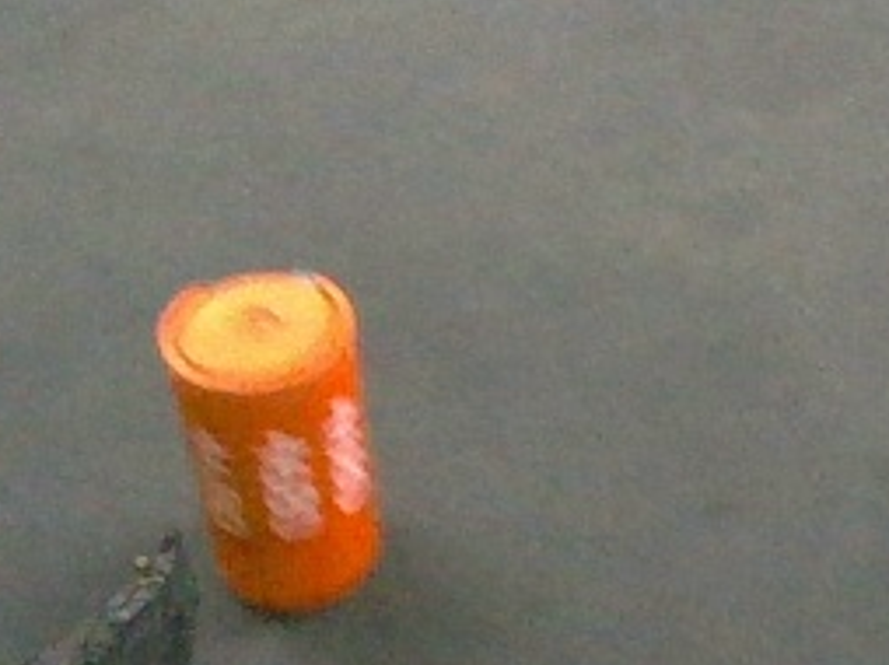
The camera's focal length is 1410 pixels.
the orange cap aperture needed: 4.2 cm
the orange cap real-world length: 8.9 cm
